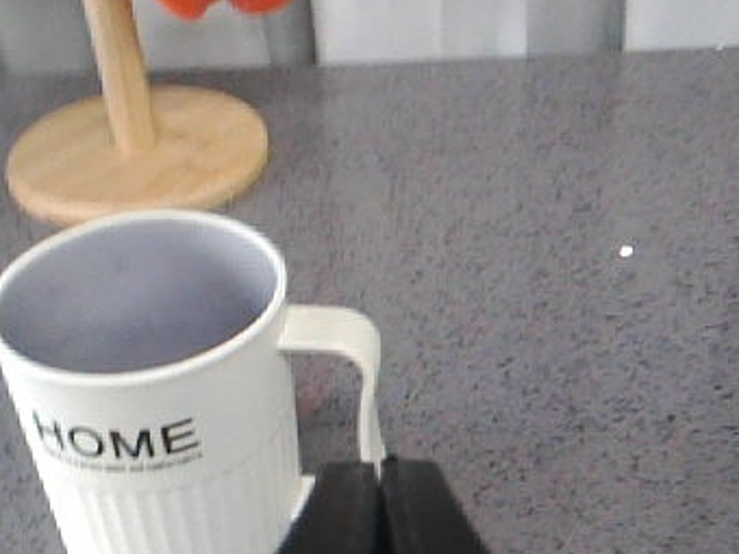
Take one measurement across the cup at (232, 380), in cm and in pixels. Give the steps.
Actual size ≈ 10.1 cm
Edges: (33, 455), (373, 328)
Size in the image = √((373 - 33)² + (455 - 328)²) = 363 px
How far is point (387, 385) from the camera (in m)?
0.407
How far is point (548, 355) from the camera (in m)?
0.417
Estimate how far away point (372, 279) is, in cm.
46.4
